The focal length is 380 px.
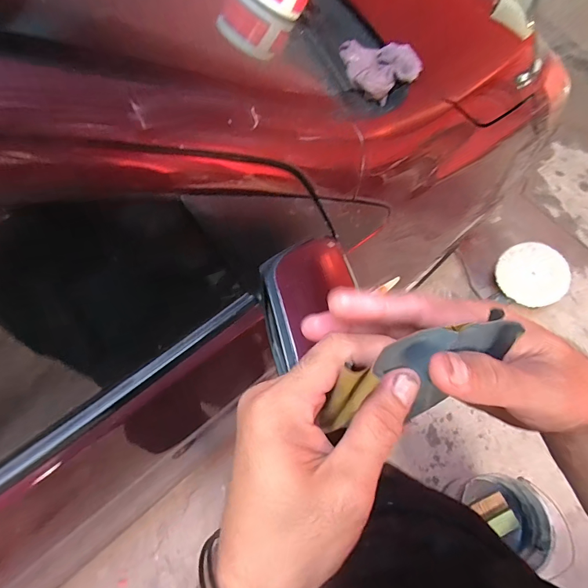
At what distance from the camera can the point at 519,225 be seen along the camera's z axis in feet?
6.08

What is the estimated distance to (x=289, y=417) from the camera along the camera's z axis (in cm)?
17.9

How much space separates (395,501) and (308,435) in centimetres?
41.1

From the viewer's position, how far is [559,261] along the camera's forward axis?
1.41 meters

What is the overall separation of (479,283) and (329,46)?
52.21 inches

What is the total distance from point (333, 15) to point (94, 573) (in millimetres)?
1596

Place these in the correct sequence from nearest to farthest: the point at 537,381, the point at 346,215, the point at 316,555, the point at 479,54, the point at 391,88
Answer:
the point at 316,555 → the point at 537,381 → the point at 346,215 → the point at 391,88 → the point at 479,54

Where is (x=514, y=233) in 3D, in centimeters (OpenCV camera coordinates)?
(108.1, -29.8, 186.7)

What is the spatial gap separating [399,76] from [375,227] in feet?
0.74

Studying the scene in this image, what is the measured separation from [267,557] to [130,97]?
0.30m

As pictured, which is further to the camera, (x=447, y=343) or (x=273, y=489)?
(x=447, y=343)

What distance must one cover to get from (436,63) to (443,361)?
134.6cm

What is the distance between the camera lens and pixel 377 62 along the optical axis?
59.7cm

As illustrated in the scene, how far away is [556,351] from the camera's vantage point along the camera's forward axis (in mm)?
208

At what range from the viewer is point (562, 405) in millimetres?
193

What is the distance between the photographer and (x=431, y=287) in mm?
1565

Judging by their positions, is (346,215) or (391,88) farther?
(391,88)

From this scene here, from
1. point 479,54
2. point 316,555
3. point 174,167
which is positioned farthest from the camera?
point 479,54

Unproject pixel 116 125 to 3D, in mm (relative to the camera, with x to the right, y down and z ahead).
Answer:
(-124, -118, 266)

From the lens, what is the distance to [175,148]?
0.30 metres

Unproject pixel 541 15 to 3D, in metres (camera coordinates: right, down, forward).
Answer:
(1.270, -1.428, 1.952)

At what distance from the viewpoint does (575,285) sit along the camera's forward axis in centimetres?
161.9
